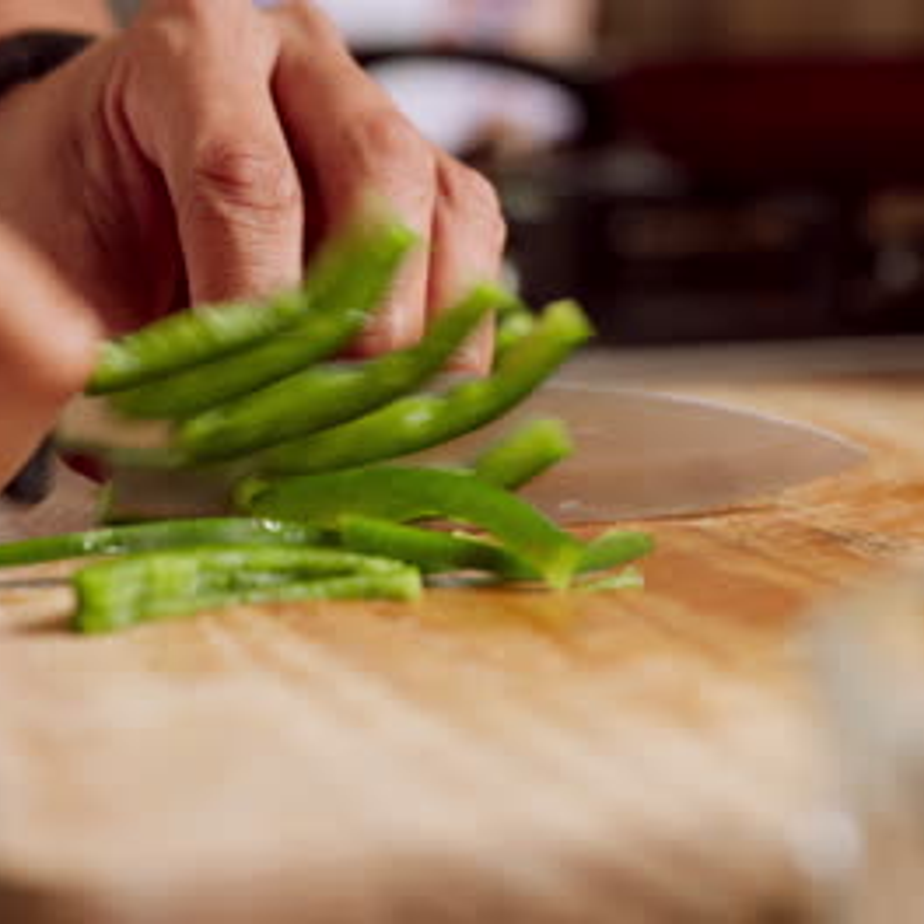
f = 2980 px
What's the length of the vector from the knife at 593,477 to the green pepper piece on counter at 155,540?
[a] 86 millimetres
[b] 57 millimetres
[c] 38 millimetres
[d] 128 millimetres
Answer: [a]
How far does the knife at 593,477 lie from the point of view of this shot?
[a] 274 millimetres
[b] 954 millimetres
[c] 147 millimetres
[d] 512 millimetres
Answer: [d]
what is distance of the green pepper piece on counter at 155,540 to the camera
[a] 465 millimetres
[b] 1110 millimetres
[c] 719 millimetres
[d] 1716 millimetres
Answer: [a]
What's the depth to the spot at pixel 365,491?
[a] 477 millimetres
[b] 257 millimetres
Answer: [a]
